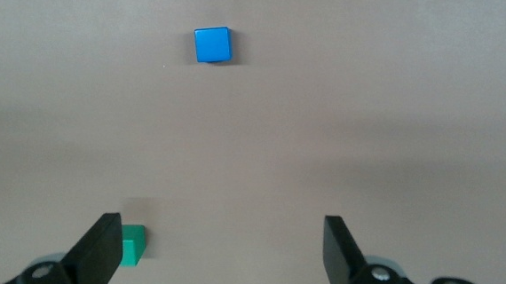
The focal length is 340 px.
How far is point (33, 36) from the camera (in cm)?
56.3
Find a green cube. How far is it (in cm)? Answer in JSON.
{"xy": [133, 232], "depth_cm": 59.6}
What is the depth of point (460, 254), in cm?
61.2
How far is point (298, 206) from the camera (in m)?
0.603
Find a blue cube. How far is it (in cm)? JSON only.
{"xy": [212, 40], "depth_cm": 51.0}
